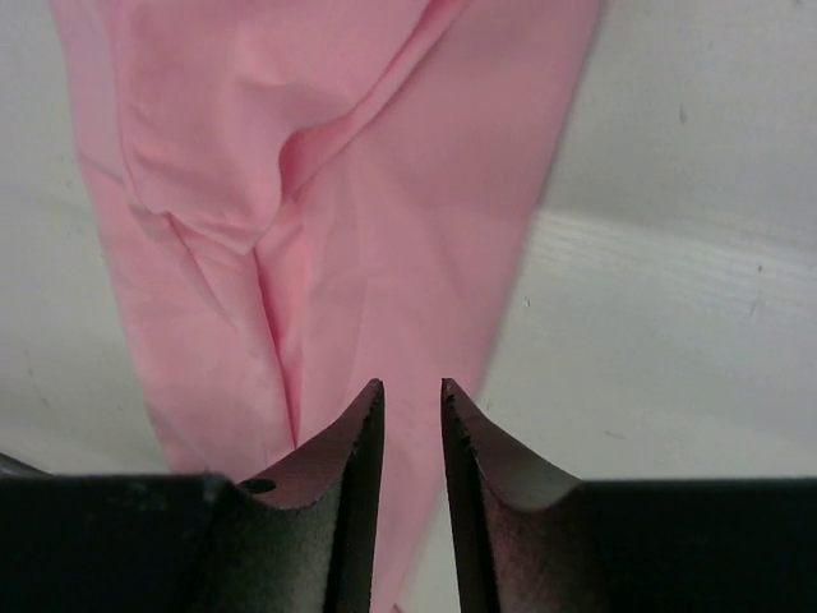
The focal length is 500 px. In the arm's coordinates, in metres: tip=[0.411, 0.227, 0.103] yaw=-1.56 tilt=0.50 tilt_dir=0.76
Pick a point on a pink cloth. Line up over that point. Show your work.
Pink cloth: pixel (313, 173)
Going straight down, the gripper lands at: (483, 265)
Error right in the picture ≈ -0.079 m
Error up in the picture ≈ 0.035 m
Picture right, in the arm's axes = (cos(yaw), sin(yaw)) = (cos(-1.56), sin(-1.56)) = (0.011, -1.000)
Picture up, in the arm's axes = (-sin(yaw), cos(yaw)) = (1.000, 0.011)
Move = error right · picture right + error up · picture up = -0.079 · (0.011, -1.000) + 0.035 · (1.000, 0.011) = (0.034, 0.079) m
Goal = tip + move = (0.411, 0.227) + (0.034, 0.079) = (0.445, 0.306) m
Distance to move = √(0.034² + 0.079²) = 0.086 m
Already lined up (within 0.02 m)? 0.086 ≥ 0.02, so no
